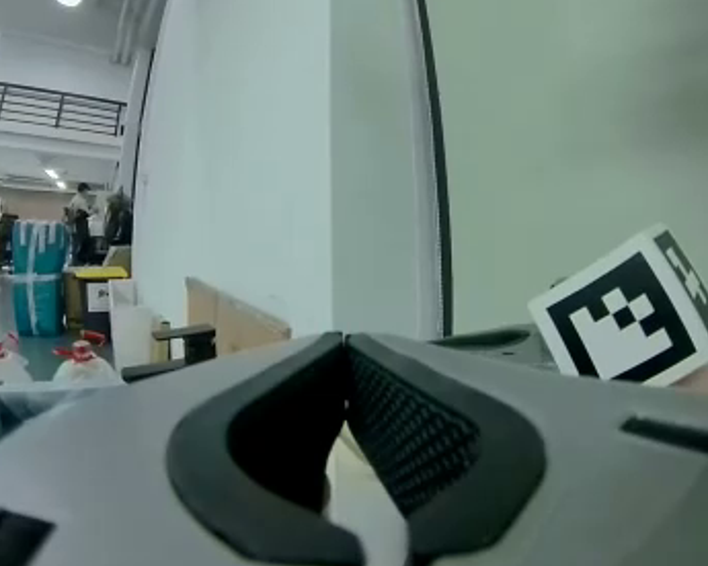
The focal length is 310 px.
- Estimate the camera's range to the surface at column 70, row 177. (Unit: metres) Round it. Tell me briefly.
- The distance from the camera to the surface at column 70, row 177 is 4.35 m.
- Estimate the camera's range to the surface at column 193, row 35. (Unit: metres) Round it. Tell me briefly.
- The distance from the camera to the surface at column 193, row 35 is 0.95 m.
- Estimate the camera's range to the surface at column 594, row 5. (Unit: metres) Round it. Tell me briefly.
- The distance from the camera to the surface at column 594, row 5 is 0.25 m.
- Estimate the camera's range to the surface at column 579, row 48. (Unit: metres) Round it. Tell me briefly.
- The distance from the camera to the surface at column 579, row 48 is 0.29 m.
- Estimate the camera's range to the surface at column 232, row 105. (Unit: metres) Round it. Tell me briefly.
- The distance from the camera to the surface at column 232, row 105 is 0.63 m.
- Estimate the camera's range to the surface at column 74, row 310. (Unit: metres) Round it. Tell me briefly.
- The distance from the camera to the surface at column 74, row 310 is 2.06 m.
